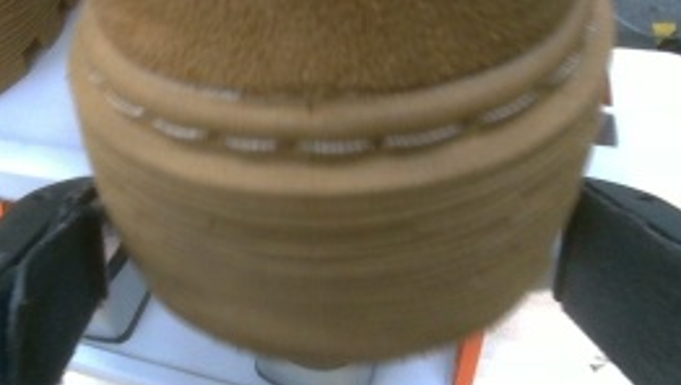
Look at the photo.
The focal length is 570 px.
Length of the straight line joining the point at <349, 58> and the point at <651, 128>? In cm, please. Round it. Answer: Approx. 34 centimeters
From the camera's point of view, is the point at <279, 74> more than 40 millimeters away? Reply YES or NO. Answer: YES
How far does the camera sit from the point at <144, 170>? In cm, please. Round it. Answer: Approx. 8 centimeters
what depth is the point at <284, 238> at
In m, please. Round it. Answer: Approx. 0.08 meters
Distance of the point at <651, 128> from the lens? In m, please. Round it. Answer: Approx. 0.36 meters
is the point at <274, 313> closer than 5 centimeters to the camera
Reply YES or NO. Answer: NO
